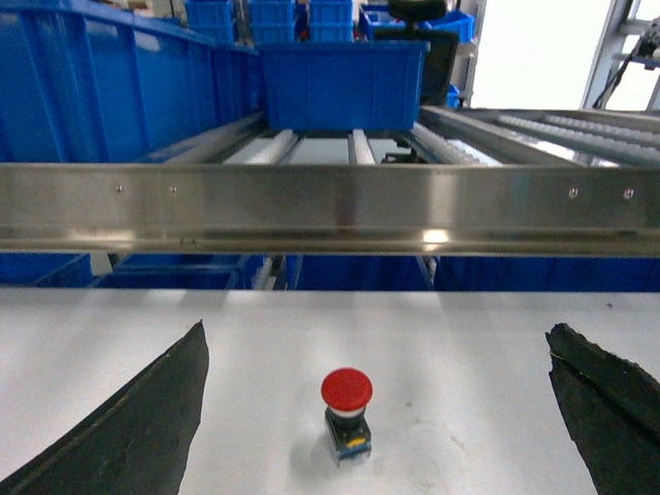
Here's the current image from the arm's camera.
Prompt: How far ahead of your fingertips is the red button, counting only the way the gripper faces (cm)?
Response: 12.5 centimeters

